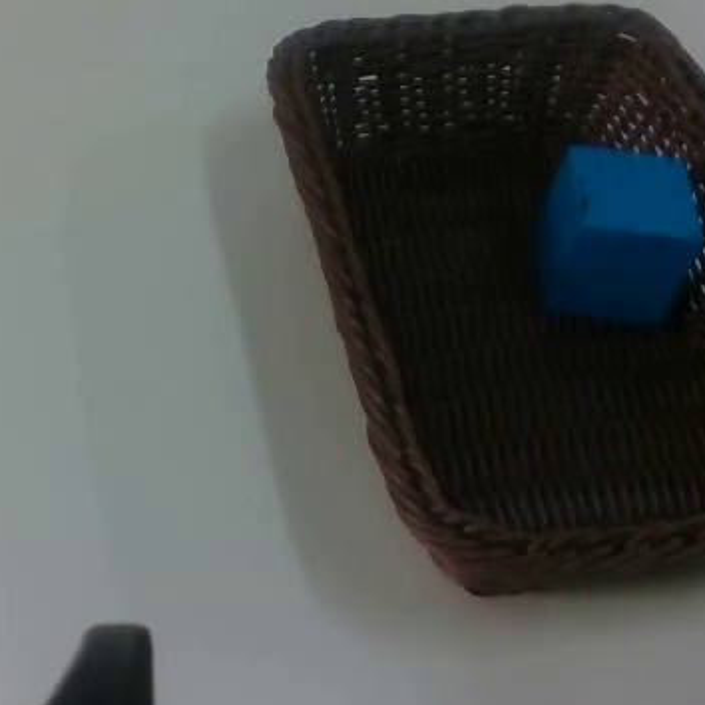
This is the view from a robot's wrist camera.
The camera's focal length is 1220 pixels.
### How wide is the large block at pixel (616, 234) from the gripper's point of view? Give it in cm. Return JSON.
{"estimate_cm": 6.8}

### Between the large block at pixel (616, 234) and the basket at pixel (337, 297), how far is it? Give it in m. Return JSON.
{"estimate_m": 0.120}

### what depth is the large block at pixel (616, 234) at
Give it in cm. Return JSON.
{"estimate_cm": 48.5}

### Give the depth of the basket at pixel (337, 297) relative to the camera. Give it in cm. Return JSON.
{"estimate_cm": 45.6}

